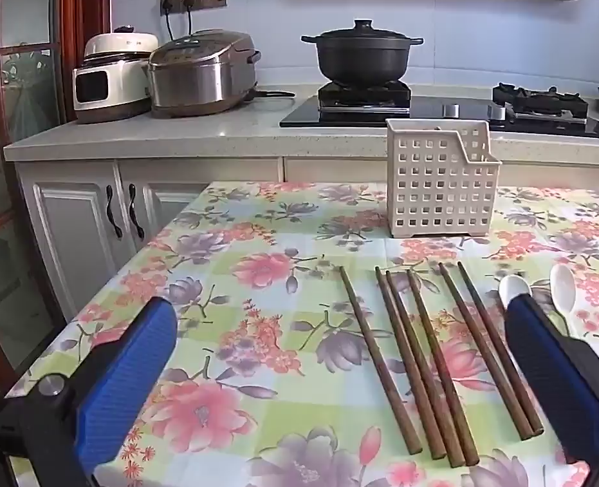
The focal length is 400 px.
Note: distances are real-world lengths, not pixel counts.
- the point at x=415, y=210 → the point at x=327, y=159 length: 0.25 m
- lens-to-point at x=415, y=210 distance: 0.50 m
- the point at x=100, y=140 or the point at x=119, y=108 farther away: the point at x=119, y=108
